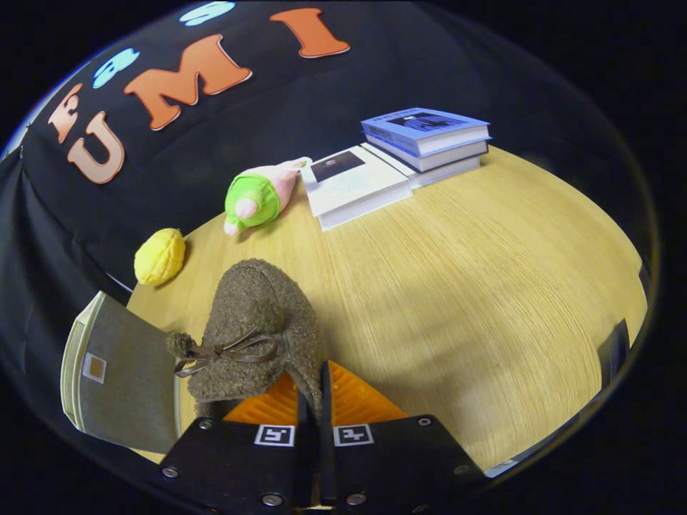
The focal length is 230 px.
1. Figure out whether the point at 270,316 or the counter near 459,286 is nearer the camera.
point at 270,316
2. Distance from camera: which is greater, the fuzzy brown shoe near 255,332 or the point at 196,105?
point at 196,105
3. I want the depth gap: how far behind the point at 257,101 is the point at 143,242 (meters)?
0.229
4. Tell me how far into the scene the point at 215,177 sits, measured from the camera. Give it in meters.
0.639
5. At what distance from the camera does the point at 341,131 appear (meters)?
0.621
